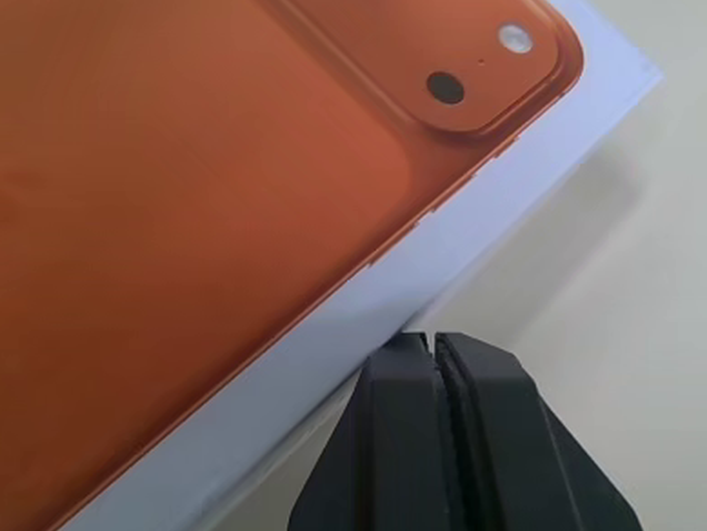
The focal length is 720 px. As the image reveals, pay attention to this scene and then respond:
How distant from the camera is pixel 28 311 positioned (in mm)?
87

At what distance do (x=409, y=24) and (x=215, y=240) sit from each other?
0.176 feet

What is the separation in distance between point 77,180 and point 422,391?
5.3cm

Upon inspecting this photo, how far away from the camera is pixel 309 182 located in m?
0.103

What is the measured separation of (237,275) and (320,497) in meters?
0.035

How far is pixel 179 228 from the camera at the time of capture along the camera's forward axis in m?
0.095

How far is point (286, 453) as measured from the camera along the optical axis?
8.9cm

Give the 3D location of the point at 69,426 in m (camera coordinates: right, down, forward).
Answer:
(-0.032, 0.018, 0.082)

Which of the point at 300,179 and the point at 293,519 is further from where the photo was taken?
the point at 300,179

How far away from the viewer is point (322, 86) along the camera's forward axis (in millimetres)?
113

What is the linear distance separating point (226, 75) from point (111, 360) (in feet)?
0.155

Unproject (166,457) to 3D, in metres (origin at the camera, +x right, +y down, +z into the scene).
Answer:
(-0.022, 0.022, 0.082)

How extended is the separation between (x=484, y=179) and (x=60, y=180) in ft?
0.200

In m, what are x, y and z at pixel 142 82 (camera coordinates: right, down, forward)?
(-0.030, -0.026, 0.105)

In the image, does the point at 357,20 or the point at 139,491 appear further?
the point at 357,20

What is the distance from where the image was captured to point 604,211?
168mm

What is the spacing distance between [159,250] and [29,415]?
25 mm

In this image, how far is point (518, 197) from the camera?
112mm

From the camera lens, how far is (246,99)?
0.355 feet

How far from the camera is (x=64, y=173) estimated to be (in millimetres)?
95
